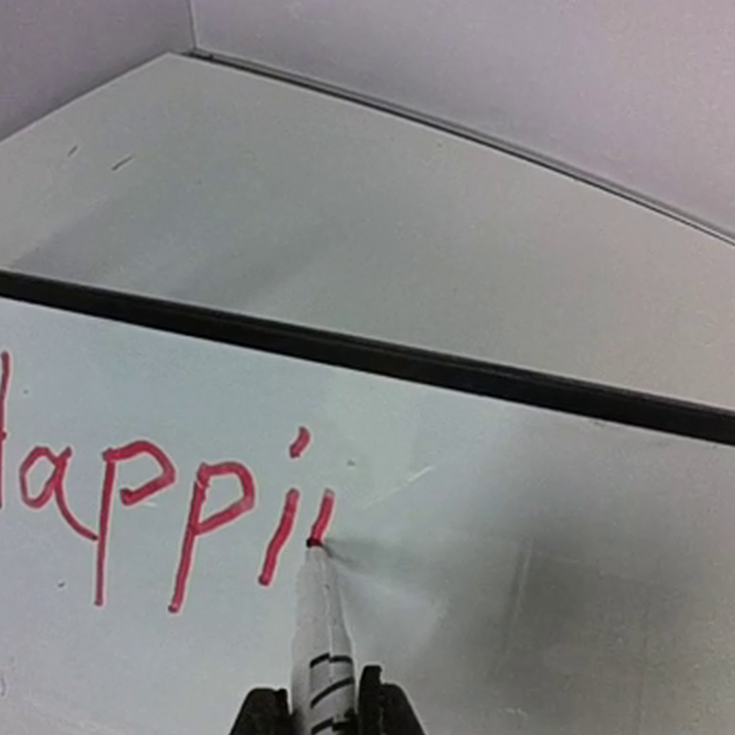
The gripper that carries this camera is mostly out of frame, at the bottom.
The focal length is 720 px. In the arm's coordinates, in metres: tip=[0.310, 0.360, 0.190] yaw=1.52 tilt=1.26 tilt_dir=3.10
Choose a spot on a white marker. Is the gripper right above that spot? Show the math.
White marker: at (322, 658)
Going straight down, the gripper lands: below the image
Gap right in the image ≈ -0.002 m
Gap up in the image ≈ 0.011 m
Image right, in the arm's axes = (cos(yaw), sin(yaw)) = (cos(1.52), sin(1.52)) = (0.051, 0.999)
Image up, in the arm's axes = (-sin(yaw), cos(yaw)) = (-0.999, 0.051)
Move = gap right * image right + gap up * image up = -0.002 * (0.051, 0.999) + 0.011 * (-0.999, 0.051) = (-0.011, -0.001) m
New position = tip + move = (0.310, 0.360) + (-0.011, -0.001) = (0.299, 0.359) m
Distance to move = sqrt((-0.011)^2 + (-0.001)^2) = 0.011 m
Lined up (within 0.02 m)? 0.011 < 0.02, so yes
